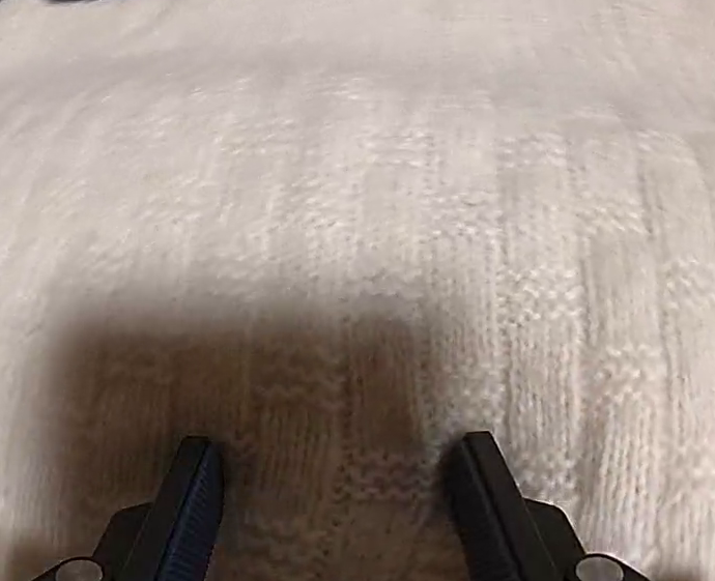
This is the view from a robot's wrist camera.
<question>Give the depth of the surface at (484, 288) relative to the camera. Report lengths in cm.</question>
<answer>13.3 cm</answer>
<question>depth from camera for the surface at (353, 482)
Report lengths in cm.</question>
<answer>12.0 cm</answer>
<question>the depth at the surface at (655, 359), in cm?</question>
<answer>11.9 cm</answer>
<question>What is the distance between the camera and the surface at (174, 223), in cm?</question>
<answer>15.1 cm</answer>
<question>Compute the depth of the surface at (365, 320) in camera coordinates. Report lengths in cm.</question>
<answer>13.3 cm</answer>
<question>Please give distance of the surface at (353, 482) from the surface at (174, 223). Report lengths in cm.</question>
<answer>7.6 cm</answer>
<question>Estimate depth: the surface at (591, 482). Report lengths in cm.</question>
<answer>11.2 cm</answer>
